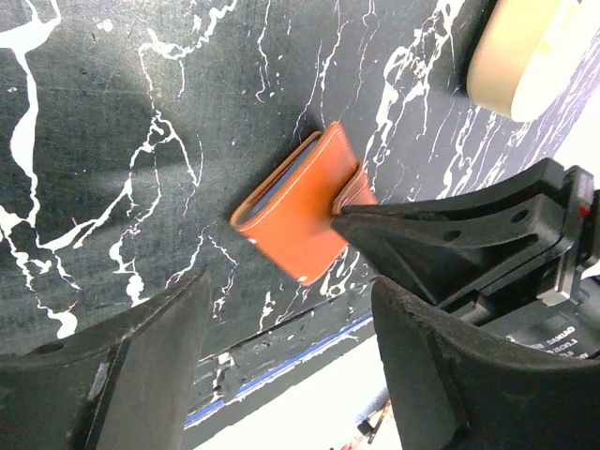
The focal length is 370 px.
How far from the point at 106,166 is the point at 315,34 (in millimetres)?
111

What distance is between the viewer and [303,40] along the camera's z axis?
169 millimetres

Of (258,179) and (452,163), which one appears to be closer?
(258,179)

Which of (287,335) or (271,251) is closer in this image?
(271,251)

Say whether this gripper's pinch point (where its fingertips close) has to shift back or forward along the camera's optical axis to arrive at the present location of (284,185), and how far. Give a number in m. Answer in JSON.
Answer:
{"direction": "forward", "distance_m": 0.046}

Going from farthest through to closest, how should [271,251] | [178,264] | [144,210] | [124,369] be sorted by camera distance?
[271,251], [178,264], [144,210], [124,369]

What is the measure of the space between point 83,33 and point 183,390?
0.117m

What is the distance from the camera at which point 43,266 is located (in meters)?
0.148

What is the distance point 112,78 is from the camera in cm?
12.7

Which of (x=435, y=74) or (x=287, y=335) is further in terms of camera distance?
(x=287, y=335)

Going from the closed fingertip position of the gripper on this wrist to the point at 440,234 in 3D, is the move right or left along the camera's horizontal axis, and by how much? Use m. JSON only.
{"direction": "right", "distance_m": 0.074}

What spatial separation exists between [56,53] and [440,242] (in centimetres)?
17.0

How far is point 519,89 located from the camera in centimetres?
24.7

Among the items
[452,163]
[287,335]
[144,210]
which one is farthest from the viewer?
[452,163]

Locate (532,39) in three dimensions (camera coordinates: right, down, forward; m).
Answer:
(0.152, -0.119, 0.231)

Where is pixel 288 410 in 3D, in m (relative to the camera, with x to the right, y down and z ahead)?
(-0.006, 0.219, 0.439)

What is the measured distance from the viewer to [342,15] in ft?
0.577

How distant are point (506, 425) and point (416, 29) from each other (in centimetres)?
22.0

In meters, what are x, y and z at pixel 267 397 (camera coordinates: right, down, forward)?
(-0.026, 0.172, 0.373)

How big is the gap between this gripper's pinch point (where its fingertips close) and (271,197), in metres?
0.059

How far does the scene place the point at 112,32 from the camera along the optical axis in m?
0.120

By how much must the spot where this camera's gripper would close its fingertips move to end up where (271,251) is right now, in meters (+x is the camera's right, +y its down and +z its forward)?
(-0.011, -0.005, 0.069)

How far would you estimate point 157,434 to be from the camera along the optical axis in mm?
92

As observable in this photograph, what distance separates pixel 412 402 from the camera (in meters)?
0.095

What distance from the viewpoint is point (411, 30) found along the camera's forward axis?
0.213m

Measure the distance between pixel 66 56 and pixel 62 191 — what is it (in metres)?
0.048
